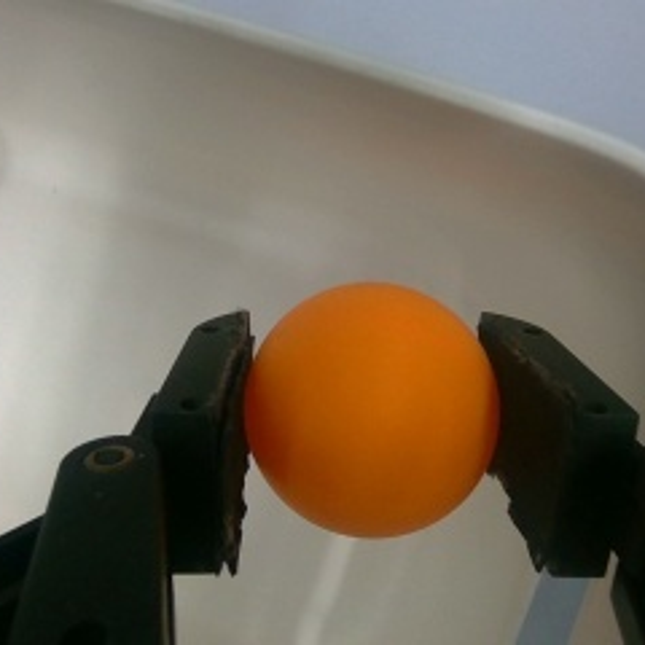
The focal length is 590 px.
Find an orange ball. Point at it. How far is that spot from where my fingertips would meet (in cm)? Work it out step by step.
Where the fingertips would meet: pixel (364, 361), depth ≈ 11.4 cm
Orange ball: pixel (372, 407), depth ≈ 7.9 cm
Forward = object depth - fingertip depth = 7.9 - 11.4 = -3.5 cm
Right of the fingertips ≈ -0.2 cm
Down from the fingertips ≈ 0.4 cm
Straight-line distance = √(forward² + right² + down²) = √((-3.5)² + (-0.2)² + 0.4²) = 3.5 cm
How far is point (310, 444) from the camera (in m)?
0.08
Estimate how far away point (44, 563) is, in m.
0.05
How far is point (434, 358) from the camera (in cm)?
8.4
